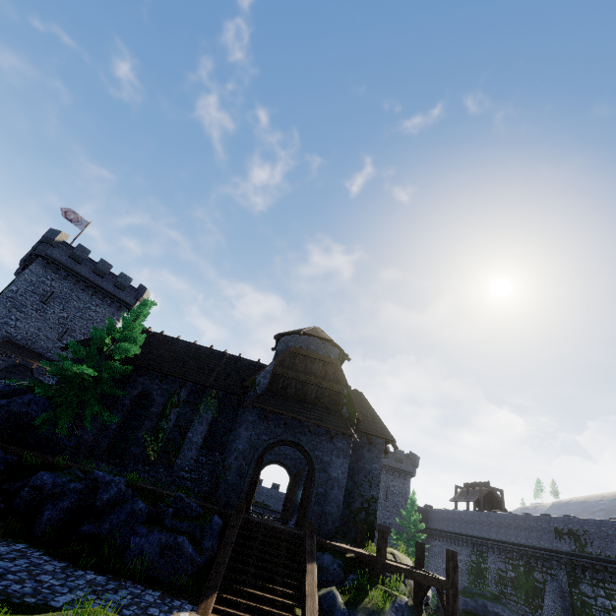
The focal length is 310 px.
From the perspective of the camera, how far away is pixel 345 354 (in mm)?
25034

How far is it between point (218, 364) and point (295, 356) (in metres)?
6.29

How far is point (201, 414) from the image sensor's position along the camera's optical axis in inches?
771

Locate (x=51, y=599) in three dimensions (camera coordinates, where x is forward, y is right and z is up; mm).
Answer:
(6742, -5486, -6281)

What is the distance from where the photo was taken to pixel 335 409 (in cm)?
1805

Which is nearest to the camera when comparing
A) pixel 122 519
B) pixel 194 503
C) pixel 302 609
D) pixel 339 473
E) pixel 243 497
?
pixel 302 609

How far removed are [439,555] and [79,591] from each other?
51.7m

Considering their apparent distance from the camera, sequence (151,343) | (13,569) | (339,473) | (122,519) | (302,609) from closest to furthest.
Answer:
(13,569), (302,609), (122,519), (339,473), (151,343)

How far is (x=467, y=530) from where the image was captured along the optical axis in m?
38.9

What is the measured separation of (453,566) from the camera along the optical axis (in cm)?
1284

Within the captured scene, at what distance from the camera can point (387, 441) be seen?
2066cm

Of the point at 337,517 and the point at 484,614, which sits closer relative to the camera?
the point at 337,517

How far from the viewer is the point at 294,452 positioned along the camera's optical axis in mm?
27211

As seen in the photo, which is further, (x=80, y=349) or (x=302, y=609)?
(x=80, y=349)

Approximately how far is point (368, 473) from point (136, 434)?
14.1 meters

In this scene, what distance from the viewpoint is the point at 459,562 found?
130 ft

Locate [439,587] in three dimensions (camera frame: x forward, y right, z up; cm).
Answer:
(1243, 518, -1111)

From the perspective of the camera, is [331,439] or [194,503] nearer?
[194,503]

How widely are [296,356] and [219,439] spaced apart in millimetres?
6836

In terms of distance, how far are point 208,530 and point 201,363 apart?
12075mm

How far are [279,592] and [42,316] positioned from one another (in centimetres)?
3438

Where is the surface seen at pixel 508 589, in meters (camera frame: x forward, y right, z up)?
(31.49, 20.01, -28.35)

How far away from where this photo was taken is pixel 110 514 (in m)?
10.9
